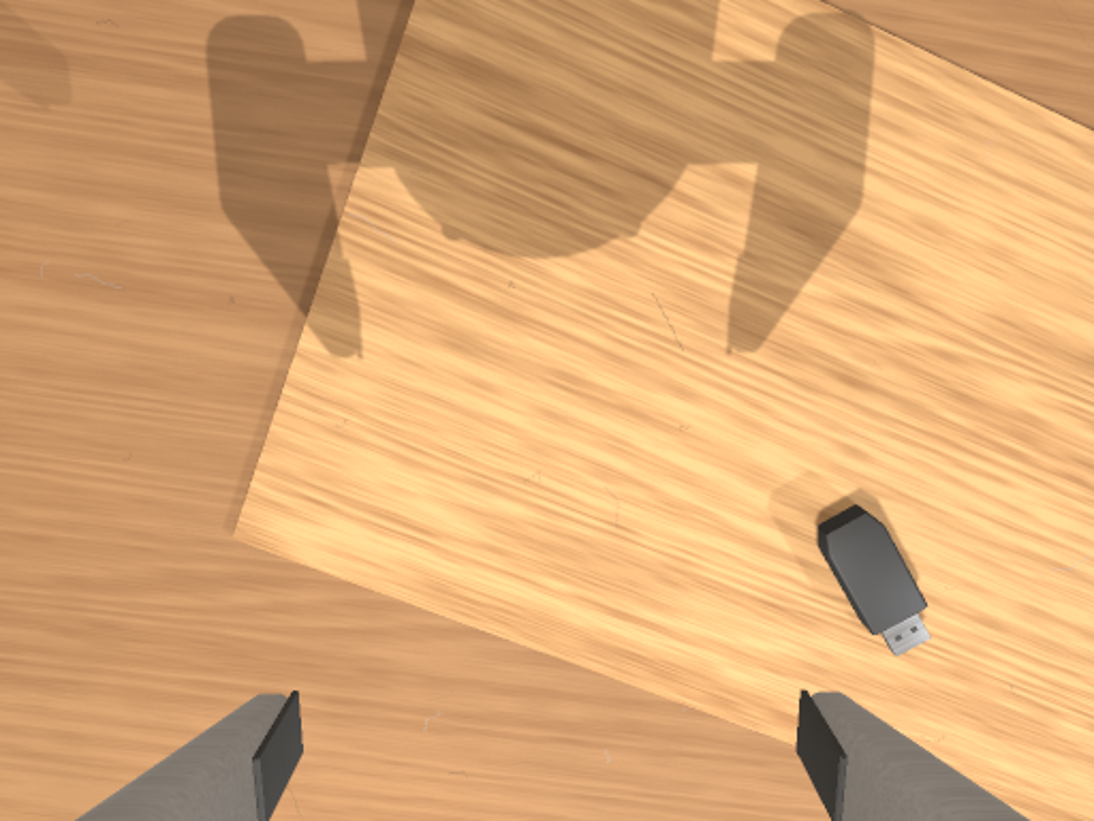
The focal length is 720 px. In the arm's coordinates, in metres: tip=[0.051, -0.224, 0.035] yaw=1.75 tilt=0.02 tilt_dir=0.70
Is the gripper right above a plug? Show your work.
Plug: pixel (874, 578)
Spot straight below the gripper: (545, 521)
Error right in the image: about 0.097 m
Error up in the image: about -0.015 m
Image right, in the arm's axes = (cos(yaw), sin(yaw)) = (cos(1.75), sin(1.75)) = (-0.178, 0.984)
Image up, in the arm's axes = (-sin(yaw), cos(yaw)) = (-0.984, -0.178)
Move = error right * image right + error up * image up = 0.097 * (-0.178, 0.984) + (-0.015) * (-0.984, -0.178) = (-0.003, 0.098) m
Goal = tip + move = (0.051, -0.224) + (-0.003, 0.098) = (0.048, -0.126) m
Distance to move = sqrt((-0.003)^2 + 0.098^2) = 0.098 m
Lined up (within 0.02 m)? 0.098 >= 0.02, so no
